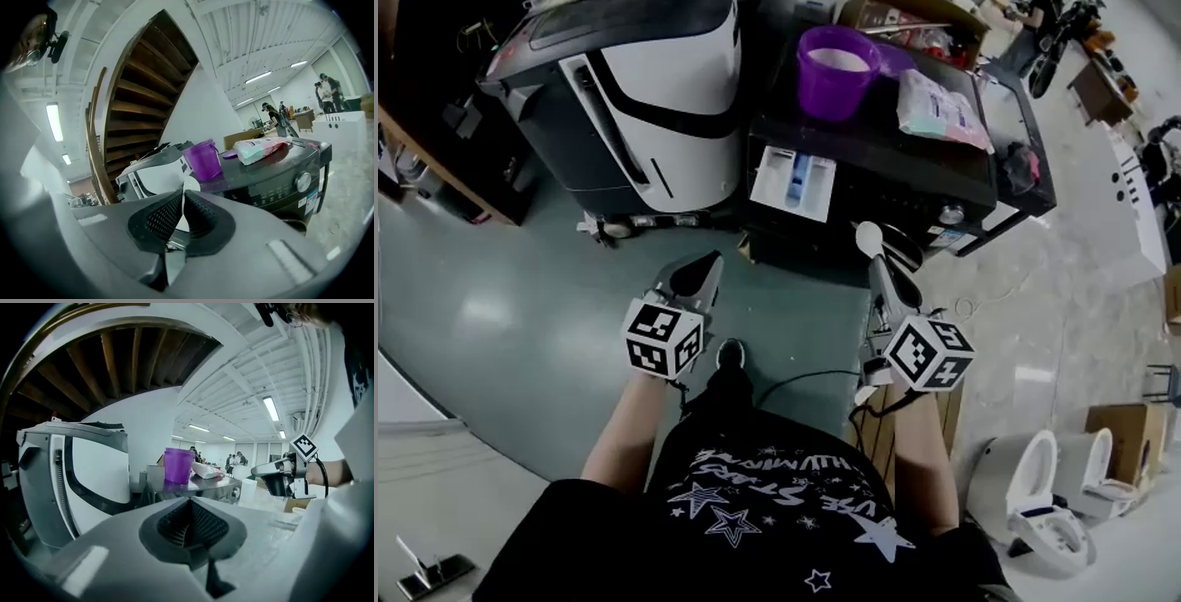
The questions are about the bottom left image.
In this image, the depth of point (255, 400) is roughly 1.55 meters.
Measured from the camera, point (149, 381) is 1.14 meters away.
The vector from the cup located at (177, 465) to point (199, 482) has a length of 0.15 meters.
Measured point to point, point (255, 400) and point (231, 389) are 0.60 meters apart.
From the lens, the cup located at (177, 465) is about 0.42 meters away.
